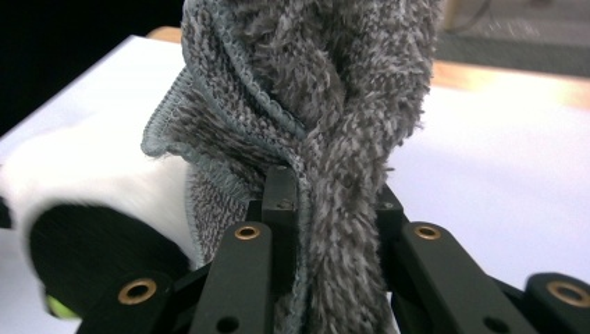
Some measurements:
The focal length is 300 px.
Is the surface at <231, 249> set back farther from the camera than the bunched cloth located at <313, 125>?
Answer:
No
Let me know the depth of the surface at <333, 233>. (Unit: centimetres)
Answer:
7.5 cm
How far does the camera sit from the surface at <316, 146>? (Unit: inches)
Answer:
3.5 in
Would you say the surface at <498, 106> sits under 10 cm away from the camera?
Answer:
No
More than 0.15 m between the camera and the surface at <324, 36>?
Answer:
No
